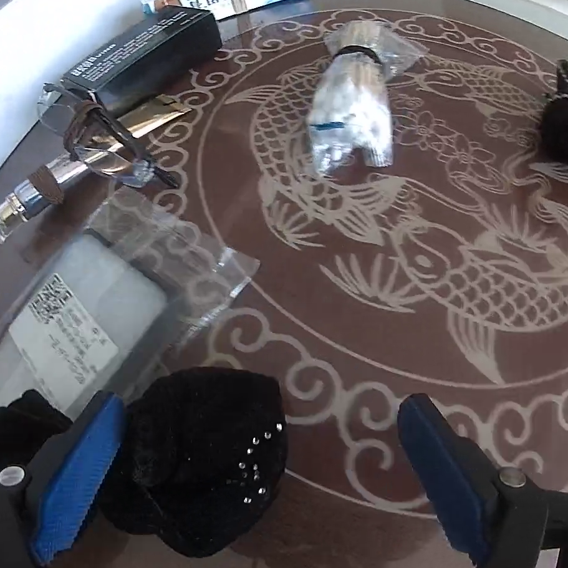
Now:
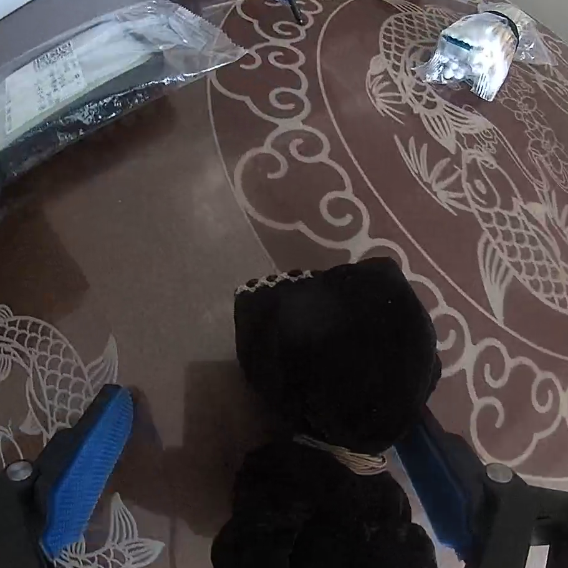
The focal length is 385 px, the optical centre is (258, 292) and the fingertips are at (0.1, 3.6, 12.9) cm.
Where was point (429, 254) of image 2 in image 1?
[407, 369]
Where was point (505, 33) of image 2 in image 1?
[366, 70]
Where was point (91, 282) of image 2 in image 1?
[127, 536]
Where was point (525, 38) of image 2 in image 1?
[385, 48]
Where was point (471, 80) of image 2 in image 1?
[361, 150]
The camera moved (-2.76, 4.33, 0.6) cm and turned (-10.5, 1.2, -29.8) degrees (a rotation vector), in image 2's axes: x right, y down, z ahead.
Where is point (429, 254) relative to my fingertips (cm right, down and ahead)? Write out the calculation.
In image 1: (407, 369)
Lens distortion: too large to triangulate
Depth ≈ 13.7 cm
Right of the camera ≈ 6.6 cm
Down from the camera ≈ -1.5 cm
From the fingertips = (right, down, depth) - fingertips = (6.6, -1.5, 13.7) - (0.1, 3.6, 12.9) = (6.5, -5.1, 0.8) cm
Would the fingertips close on that exact spot? no
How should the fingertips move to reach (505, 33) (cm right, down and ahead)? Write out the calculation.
In image 1: (366, 70)
Lens distortion: too large to triangulate
Depth ≈ 13.7 cm
Right of the camera ≈ 13.1 cm
Down from the camera ≈ -13.8 cm
From the fingertips = (right, down, depth) - fingertips = (13.1, -13.8, 13.7) - (0.1, 3.6, 12.9) = (13.0, -17.4, 0.8) cm
Would the fingertips close on that exact spot? no
